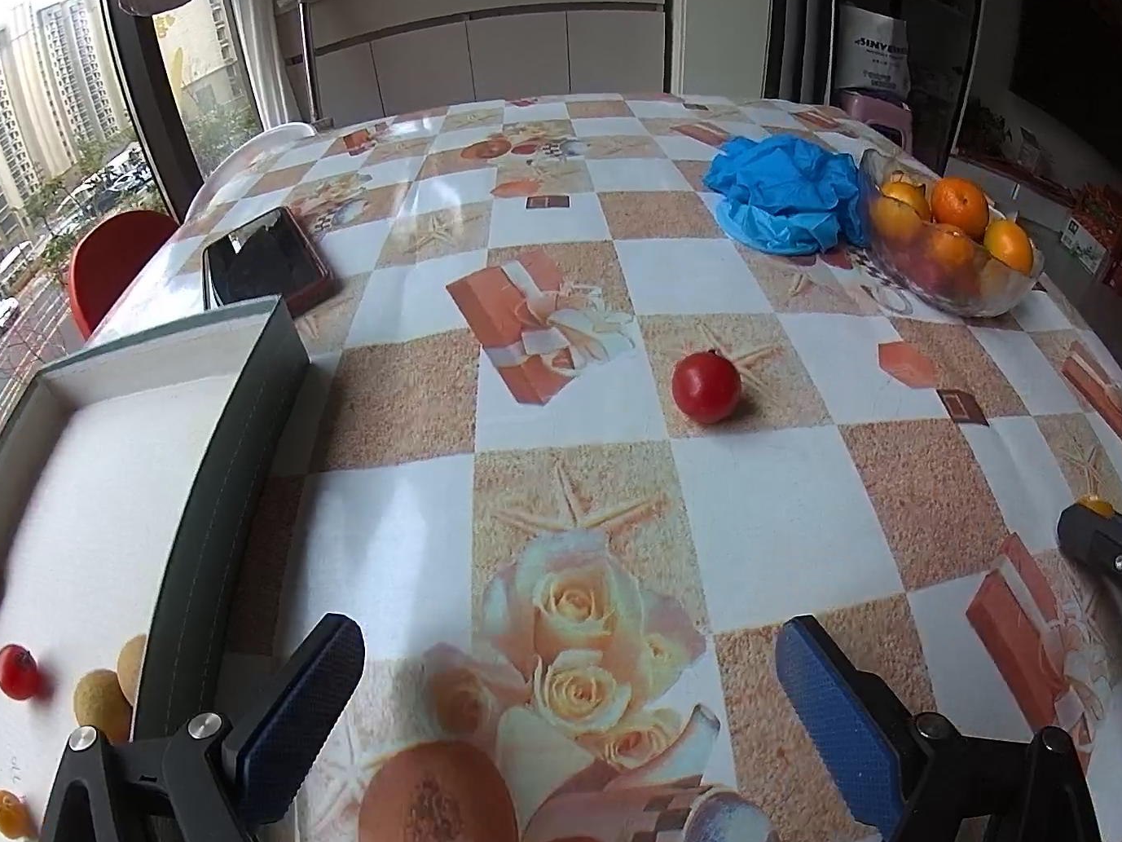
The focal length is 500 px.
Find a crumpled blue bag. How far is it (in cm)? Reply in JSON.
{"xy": [781, 191], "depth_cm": 22.5}
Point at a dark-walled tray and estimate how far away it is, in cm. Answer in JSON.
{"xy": [239, 439], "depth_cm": 14.0}
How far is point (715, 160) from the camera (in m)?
0.285
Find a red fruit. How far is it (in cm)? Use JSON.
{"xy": [705, 386], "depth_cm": 15.2}
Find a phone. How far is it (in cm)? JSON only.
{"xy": [267, 260], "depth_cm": 24.2}
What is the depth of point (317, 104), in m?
1.000
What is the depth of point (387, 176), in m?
0.322
